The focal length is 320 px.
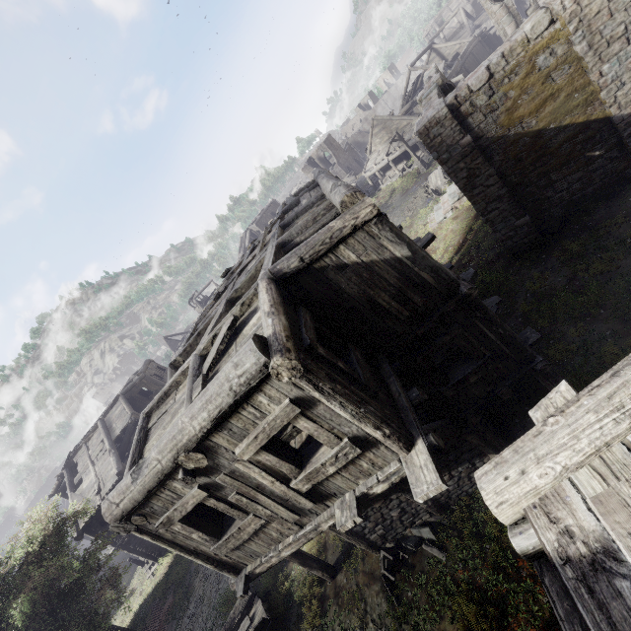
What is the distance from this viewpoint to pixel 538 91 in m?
10.5

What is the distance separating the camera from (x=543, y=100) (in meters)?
10.7

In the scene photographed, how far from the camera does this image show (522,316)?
12320 millimetres

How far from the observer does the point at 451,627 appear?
23.9 ft

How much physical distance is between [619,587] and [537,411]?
1181mm

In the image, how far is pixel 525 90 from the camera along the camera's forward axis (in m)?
10.6

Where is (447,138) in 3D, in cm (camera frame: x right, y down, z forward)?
(496, -667, 1190)

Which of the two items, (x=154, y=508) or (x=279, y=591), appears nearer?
(x=154, y=508)

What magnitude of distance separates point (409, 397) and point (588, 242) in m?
11.3

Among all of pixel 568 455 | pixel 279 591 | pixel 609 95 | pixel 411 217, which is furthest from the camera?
pixel 411 217

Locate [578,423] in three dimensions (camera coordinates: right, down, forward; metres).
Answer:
(1.81, 0.74, 2.18)

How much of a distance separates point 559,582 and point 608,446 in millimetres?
1005

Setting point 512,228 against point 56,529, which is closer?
point 512,228

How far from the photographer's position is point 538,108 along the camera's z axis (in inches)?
427

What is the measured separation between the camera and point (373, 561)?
10062 millimetres

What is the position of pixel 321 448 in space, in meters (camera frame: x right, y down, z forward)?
(0.10, 2.16, 5.14)

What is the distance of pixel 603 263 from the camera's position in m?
10.8

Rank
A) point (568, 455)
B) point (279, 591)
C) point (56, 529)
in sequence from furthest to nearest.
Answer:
point (56, 529) > point (279, 591) > point (568, 455)

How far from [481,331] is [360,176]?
4819cm

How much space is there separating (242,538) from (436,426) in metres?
4.21

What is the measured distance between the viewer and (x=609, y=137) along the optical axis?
1098 centimetres

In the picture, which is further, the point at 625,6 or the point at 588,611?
the point at 625,6

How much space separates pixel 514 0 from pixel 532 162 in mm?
42810
